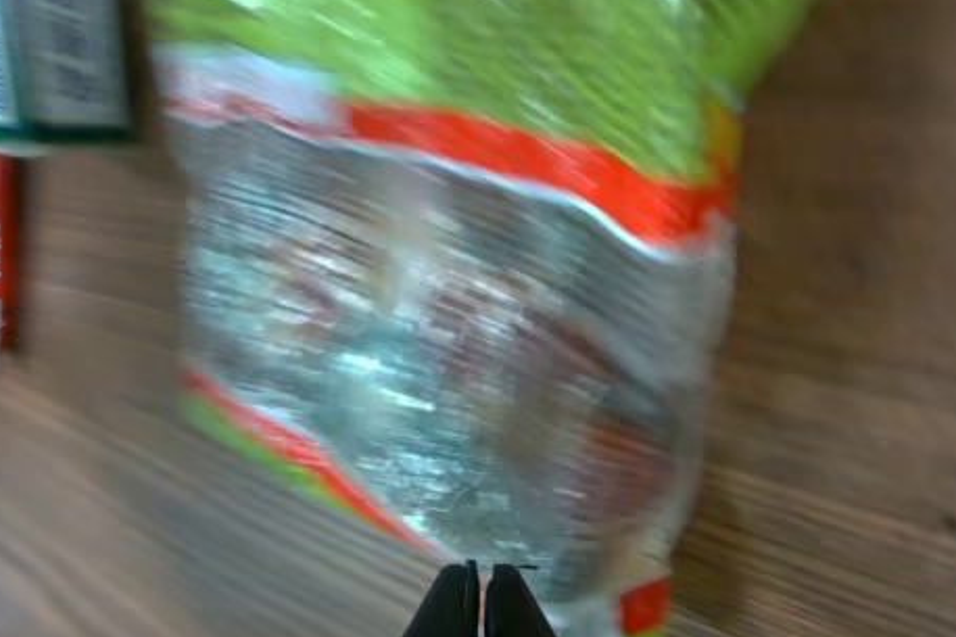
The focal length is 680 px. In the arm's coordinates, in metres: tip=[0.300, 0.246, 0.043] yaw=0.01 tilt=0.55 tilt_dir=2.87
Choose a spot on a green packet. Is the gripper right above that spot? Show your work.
Green packet: pixel (30, 24)
Where the gripper would land: (614, 456)
Error right in the picture ≈ -0.148 m
Error up in the picture ≈ 0.089 m
Picture right, in the arm's axes = (cos(yaw), sin(yaw)) = (cos(0.01), sin(0.01)) = (1.000, 0.010)
Picture up, in the arm's axes = (-sin(yaw), cos(yaw)) = (-0.010, 1.000)
Move = error right × picture right + error up × picture up = -0.148 × (1.000, 0.010) + 0.089 × (-0.010, 1.000) = (-0.149, 0.088) m
New position = tip + move = (0.300, 0.246) + (-0.149, 0.088) = (0.151, 0.334) m
Length of the move = √((-0.149)² + 0.088²) = 0.173 m
Lined up (within 0.02 m)? 0.173 ≥ 0.02, so no
